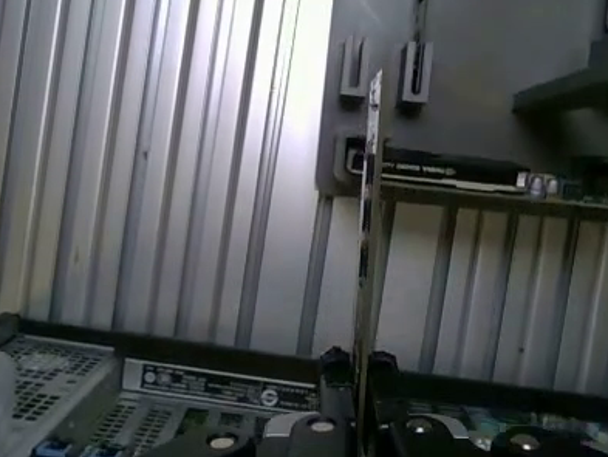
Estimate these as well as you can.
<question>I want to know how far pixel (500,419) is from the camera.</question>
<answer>Around 0.356 metres</answer>
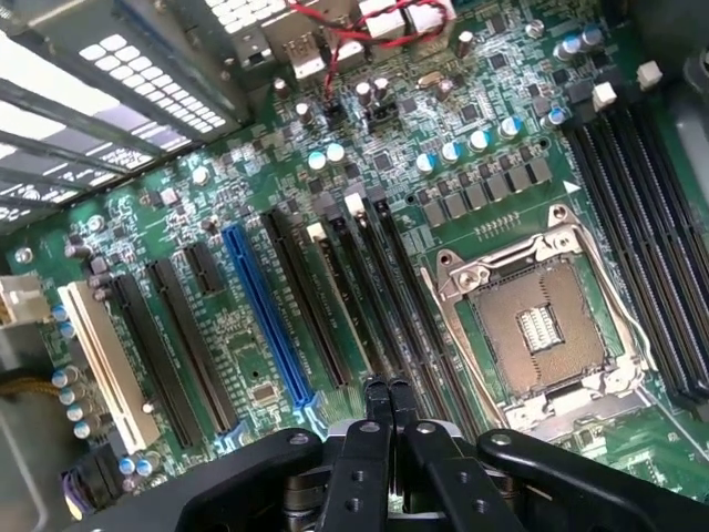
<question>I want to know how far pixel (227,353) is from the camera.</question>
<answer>Around 0.216 metres</answer>
